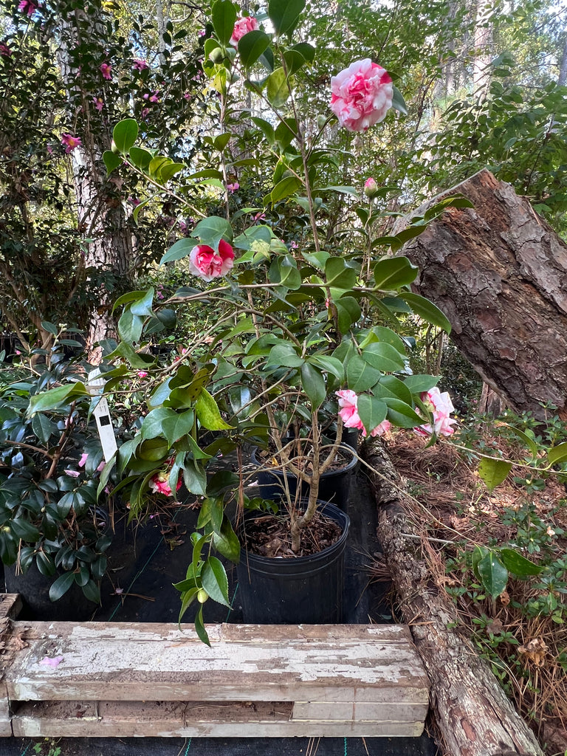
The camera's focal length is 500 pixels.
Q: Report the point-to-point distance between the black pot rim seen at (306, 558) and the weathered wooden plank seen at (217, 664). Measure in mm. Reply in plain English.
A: 286 mm or so.
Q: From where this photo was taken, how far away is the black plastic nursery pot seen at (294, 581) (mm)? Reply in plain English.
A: 1170 mm from the camera.
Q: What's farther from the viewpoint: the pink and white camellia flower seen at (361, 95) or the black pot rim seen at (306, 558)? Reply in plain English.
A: The black pot rim is the more distant one.
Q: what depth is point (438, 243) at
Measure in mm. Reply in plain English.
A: Around 1478 mm.
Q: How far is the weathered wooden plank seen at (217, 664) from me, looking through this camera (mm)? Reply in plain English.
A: About 1051 mm.
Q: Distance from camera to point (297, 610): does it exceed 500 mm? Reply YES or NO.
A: YES
